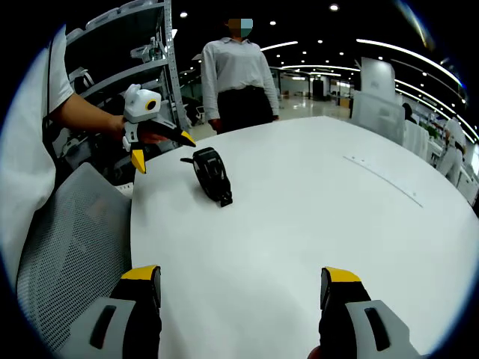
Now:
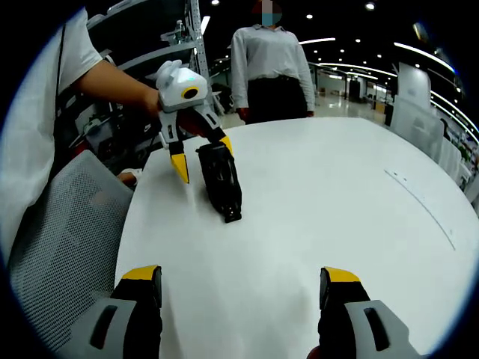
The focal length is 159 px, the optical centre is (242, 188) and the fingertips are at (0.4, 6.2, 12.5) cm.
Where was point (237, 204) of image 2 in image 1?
[228, 193]
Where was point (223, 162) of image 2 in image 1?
[215, 161]
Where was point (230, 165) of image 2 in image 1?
[220, 163]
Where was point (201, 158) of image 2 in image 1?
[196, 161]
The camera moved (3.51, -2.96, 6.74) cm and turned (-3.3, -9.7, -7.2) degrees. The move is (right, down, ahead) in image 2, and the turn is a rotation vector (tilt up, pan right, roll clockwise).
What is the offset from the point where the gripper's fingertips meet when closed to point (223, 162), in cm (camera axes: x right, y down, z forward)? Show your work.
In image 1: (215, 161)
Lens distortion: small
Without the rotation = (215, 161) rotated by (3.3, 9.7, 7.2) degrees = (246, 150)
Disparity in x = 246 - 223 = 23 px
Pixels from centre = 246 - 242 = 4 px
Depth = (focal length * move right - pixels from centre * move ahead) / disparity = (159 * 3.51 - 4 * 6.74) / 23 = (558.09 - 26.96) / 23 = 531.13 / 23 = 23.1 cm
Right of the camera = (x - centre x) * depth / focal length = (223 - 242) * 23.1 / 159 = -2.8 cm
Down from the camera = (y - centre y) * depth / focal length = (162 - 188) * 23.1 / 159 = -3.8 cm
From the fingertips = (right, down, depth) - fingertips = (-2.8, -3.8, 23.1) - (0.4, 6.2, 12.5) = (-3.2, -10.0, 10.6) cm
Is that point where the fingertips would close? no
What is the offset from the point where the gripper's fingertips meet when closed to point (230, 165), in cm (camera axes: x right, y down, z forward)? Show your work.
In image 1: (220, 163)
Lens distortion: small
Without the rotation = (220, 163) rotated by (3.3, 9.7, 7.2) degrees = (251, 153)
Disparity in x = 251 - 230 = 21 px
Pixels from centre = 251 - 242 = 9 px
Depth = (focal length * move right - pixels from centre * move ahead) / disparity = (159 * 3.51 - 9 * 6.74) / 21 = (558.09 - 60.66) / 21 = 497.43 / 21 = 23.7 cm
Right of the camera = (x - centre x) * depth / focal length = (230 - 242) * 23.7 / 159 = -1.8 cm
Down from the camera = (y - centre y) * depth / focal length = (165 - 188) * 23.7 / 159 = -3.4 cm
From the fingertips = (right, down, depth) - fingertips = (-1.8, -3.4, 23.7) - (0.4, 6.2, 12.5) = (-2.2, -9.6, 11.2) cm
Is that point where the fingertips would close? no
